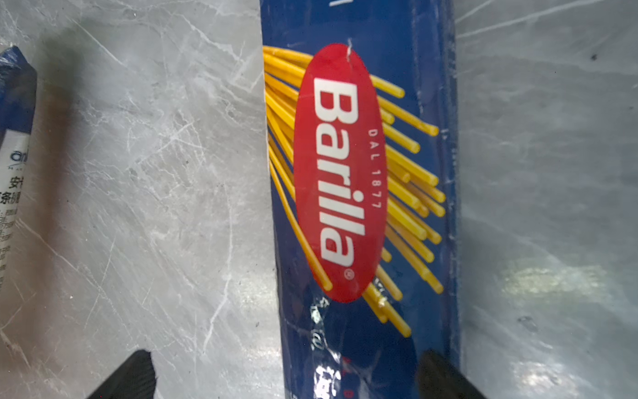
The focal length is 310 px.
Quick one: depth of the Barilla pack seen at 361,162, in m? Reply in plain English. Answer: I'd estimate 0.107 m.
Estimate the distance from the camera to the surface at 543,59. (in m) Reply in plain English. Answer: Close to 0.124 m.
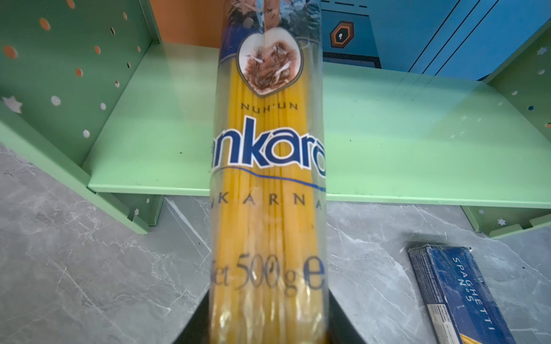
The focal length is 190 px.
Quick one: depth of the surface at 147,180, in m? Reply in plain English. Answer: I'd estimate 0.150 m.
Estimate the distance from the camera to the shelf seen at 402,142. (in m) Reply in plain English. Answer: Close to 0.206 m.
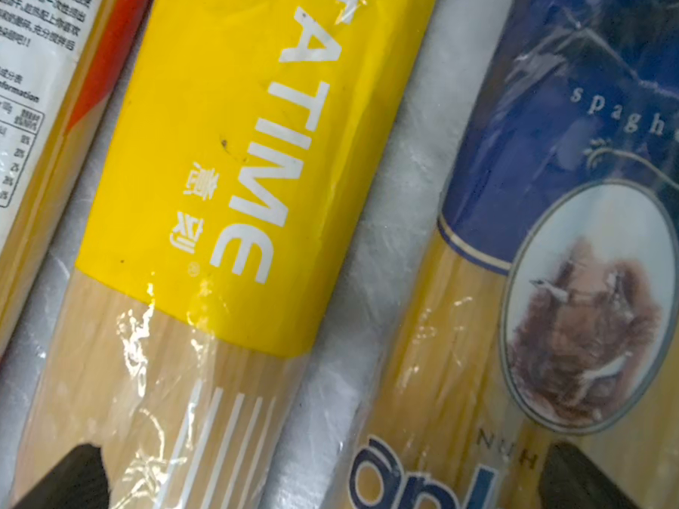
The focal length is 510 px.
Quick one: depth of the surface at 181,24, in m? Reply in plain English. Answer: I'd estimate 0.139 m.
Estimate the distance from the camera to the yellow bag seen at 275,55. (in m) Reply in plain English. Answer: Close to 0.133 m.
